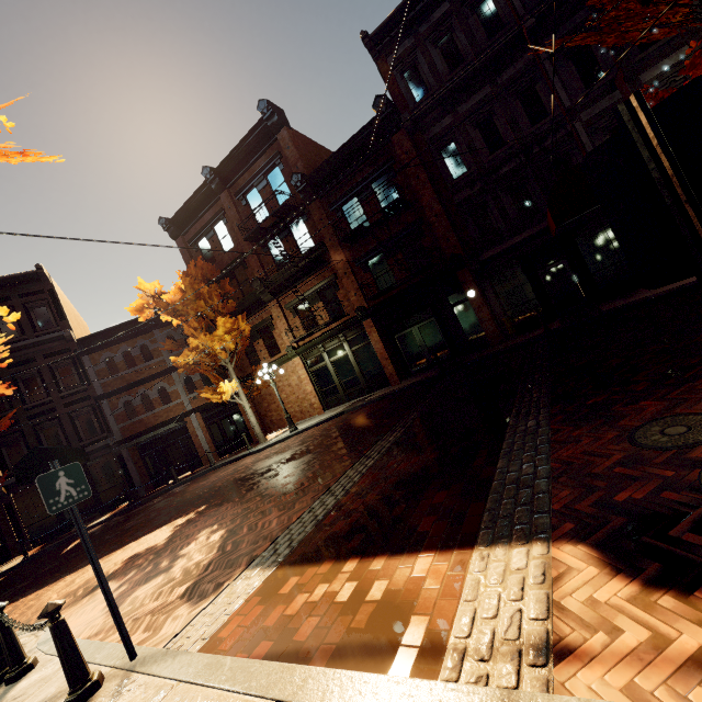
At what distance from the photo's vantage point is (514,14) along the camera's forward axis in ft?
42.5

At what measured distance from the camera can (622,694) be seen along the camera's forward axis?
61.9 inches

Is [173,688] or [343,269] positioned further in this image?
[343,269]

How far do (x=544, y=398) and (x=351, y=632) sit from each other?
4803 millimetres

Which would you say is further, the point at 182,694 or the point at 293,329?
the point at 293,329

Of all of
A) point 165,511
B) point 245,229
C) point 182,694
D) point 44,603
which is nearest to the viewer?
point 182,694

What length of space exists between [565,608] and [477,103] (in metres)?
16.8

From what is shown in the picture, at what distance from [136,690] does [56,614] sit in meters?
1.03

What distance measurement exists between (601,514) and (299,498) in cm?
501

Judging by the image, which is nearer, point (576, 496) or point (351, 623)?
point (351, 623)

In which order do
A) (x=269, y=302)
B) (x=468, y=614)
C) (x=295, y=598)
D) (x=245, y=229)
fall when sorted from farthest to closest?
(x=269, y=302) → (x=245, y=229) → (x=295, y=598) → (x=468, y=614)

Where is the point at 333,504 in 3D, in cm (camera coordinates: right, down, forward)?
(-27, 239, 549)

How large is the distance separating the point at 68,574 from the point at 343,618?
34.3ft

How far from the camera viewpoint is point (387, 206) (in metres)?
14.7

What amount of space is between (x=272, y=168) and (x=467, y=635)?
2075 centimetres

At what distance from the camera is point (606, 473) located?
3.20 metres

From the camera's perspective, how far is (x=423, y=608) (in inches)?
101

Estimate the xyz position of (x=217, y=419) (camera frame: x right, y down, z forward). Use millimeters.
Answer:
(-8187, 4211, 21562)

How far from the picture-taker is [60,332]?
66.0 feet

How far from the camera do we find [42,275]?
795 inches

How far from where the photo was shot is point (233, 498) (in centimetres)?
920

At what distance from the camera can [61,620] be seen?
3186 millimetres

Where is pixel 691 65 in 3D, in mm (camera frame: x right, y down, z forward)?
(7107, -5962, 7324)
